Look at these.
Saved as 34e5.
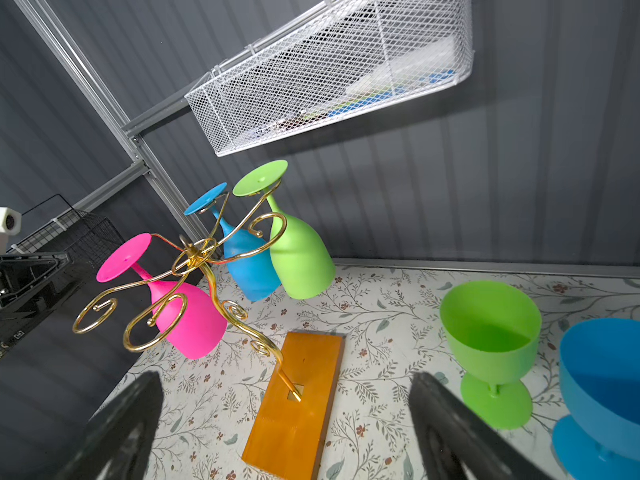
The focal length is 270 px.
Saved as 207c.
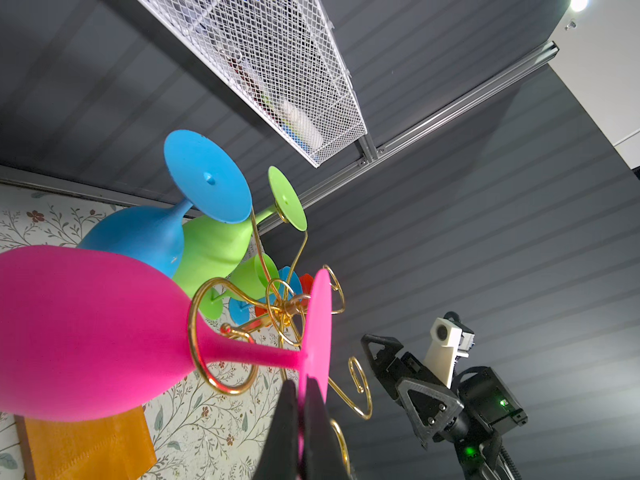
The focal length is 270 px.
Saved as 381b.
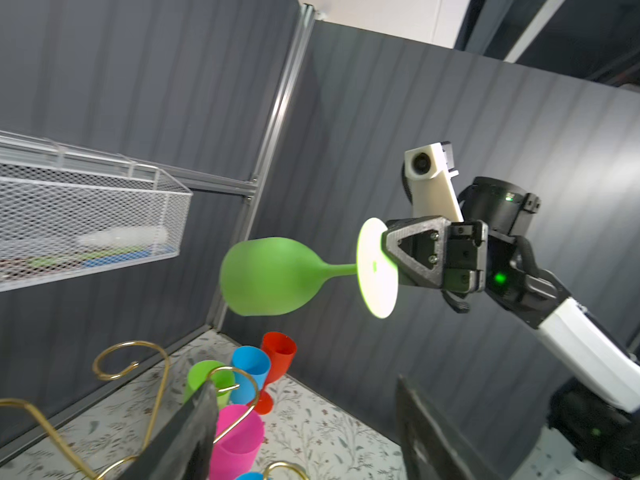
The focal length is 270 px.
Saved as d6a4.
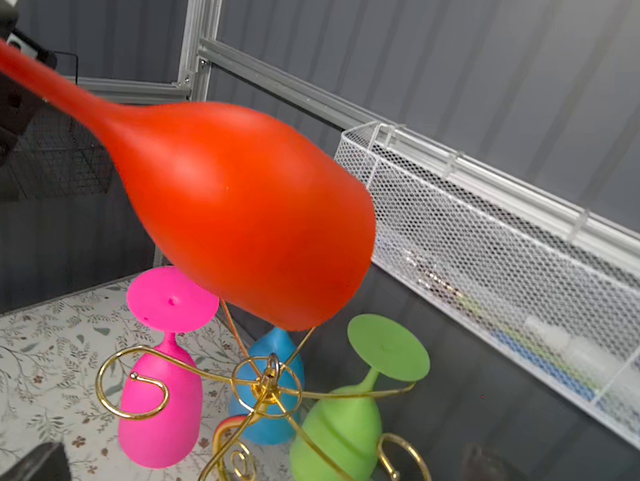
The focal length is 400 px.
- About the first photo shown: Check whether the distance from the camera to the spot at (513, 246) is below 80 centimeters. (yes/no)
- yes
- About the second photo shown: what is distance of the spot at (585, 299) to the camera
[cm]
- 69.0 centimeters
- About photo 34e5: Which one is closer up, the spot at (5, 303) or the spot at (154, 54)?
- the spot at (5, 303)
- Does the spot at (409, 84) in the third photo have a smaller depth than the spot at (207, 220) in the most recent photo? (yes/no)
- no
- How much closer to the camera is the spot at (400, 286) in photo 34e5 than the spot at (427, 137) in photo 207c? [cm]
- 26.4 centimeters
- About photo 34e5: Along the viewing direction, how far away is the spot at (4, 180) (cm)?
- 50.3 centimeters
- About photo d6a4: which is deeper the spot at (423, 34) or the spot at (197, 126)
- the spot at (423, 34)
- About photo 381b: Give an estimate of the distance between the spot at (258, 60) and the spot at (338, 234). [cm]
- 46.8 centimeters
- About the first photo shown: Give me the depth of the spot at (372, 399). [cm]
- 43.5 centimeters
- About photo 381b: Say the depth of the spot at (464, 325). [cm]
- 72.4 centimeters
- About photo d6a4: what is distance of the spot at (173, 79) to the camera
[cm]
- 76.5 centimeters
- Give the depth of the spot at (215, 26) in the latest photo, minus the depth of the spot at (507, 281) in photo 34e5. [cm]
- 24.0 centimeters
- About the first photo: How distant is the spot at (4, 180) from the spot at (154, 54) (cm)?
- 42.1 centimeters
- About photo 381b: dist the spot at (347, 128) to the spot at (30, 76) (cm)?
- 62.8 centimeters
